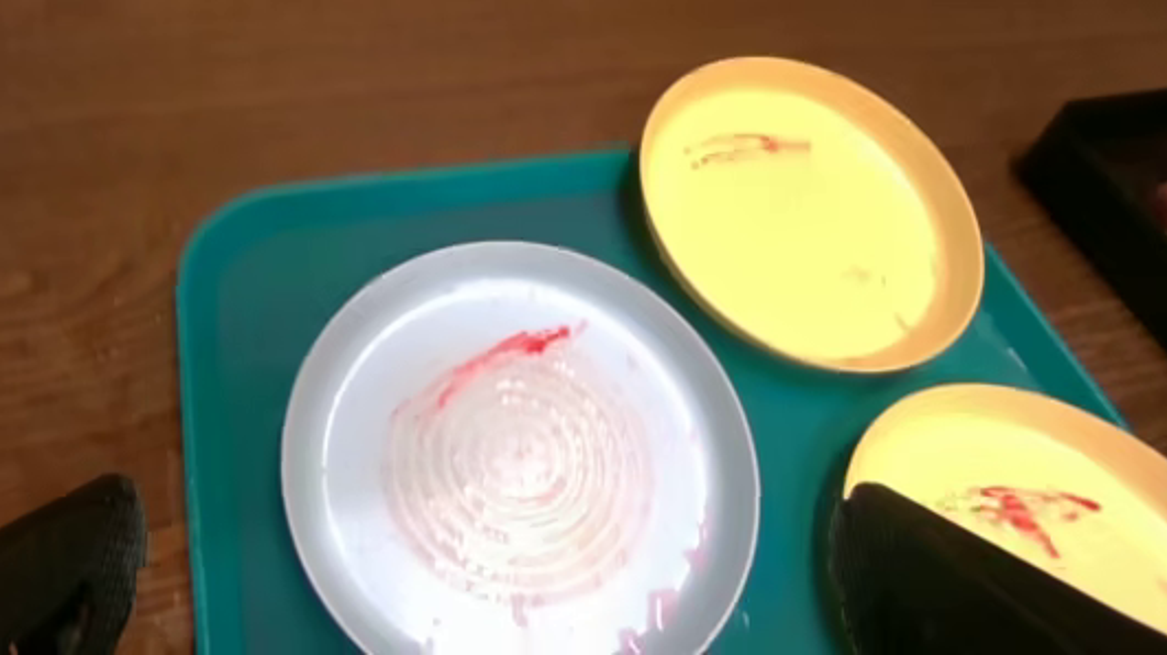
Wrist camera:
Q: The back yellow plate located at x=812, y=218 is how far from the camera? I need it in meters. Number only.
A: 0.381
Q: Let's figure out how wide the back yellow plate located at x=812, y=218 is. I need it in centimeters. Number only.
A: 18.6
